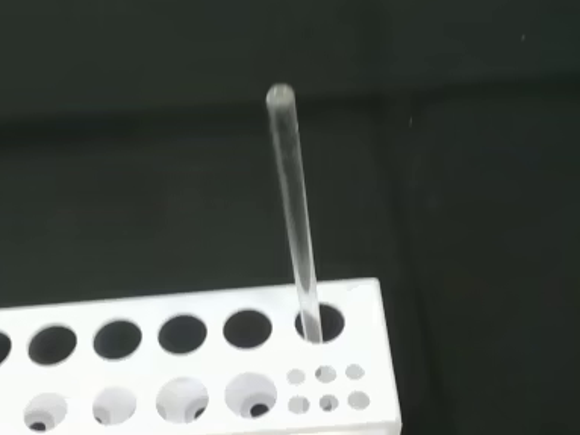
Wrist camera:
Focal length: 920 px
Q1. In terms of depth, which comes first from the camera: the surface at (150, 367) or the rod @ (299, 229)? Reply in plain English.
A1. Comparing how far the surface at (150, 367) and the rod @ (299, 229) are from the camera, the nearer is the rod @ (299, 229).

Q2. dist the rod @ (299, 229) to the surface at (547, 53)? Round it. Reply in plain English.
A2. Measured in 3D, the distance from the rod @ (299, 229) to the surface at (547, 53) is 36 cm.

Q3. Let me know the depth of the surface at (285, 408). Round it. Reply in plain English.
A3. The camera sees the surface at (285, 408) at a depth of 37 cm.

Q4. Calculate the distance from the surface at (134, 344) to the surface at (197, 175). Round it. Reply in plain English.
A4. Going straight from the surface at (134, 344) to the surface at (197, 175) covers 18 cm.

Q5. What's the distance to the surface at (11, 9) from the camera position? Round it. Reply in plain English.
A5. From the lens, the surface at (11, 9) is about 67 cm away.

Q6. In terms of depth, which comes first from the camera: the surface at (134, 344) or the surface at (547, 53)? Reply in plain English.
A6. Looking at the surface at (134, 344) and the surface at (547, 53), what sits nearer the lens is the surface at (134, 344).

